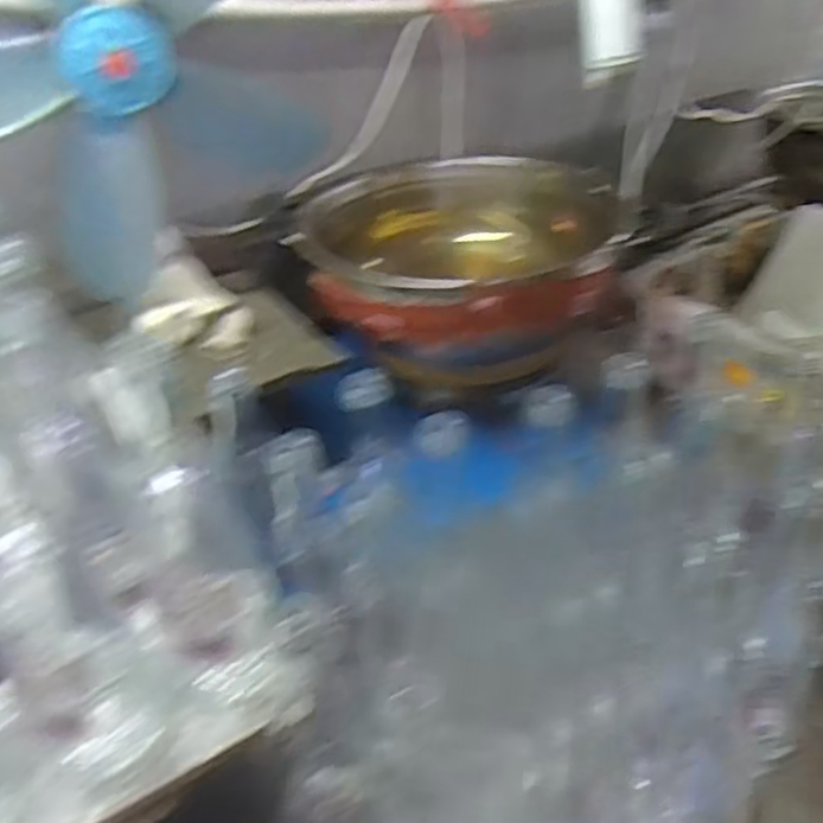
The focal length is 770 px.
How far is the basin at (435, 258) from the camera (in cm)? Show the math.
Edge pixels: (288, 237), (616, 237)
Real span ≈ 34.7 cm
Apparent span = 616 - 288 = 328 px
Depth = focal length · real span / apparent span = 770 · 34.7 / 328 = 81.5 cm
